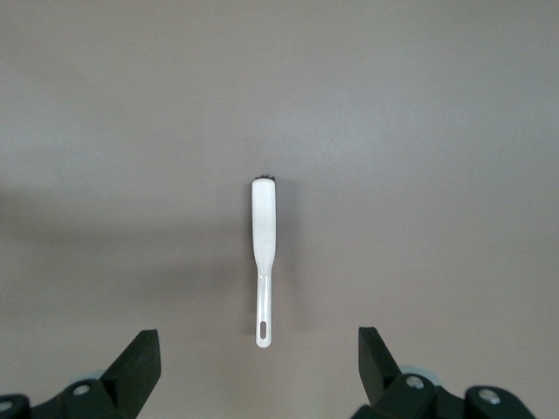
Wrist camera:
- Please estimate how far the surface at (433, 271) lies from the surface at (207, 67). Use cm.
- 54.2 centimeters.
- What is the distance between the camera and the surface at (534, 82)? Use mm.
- 572 millimeters.
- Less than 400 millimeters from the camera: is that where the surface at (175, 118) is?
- No.
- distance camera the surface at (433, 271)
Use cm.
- 61.4 centimeters.
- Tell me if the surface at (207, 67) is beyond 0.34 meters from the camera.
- Yes.
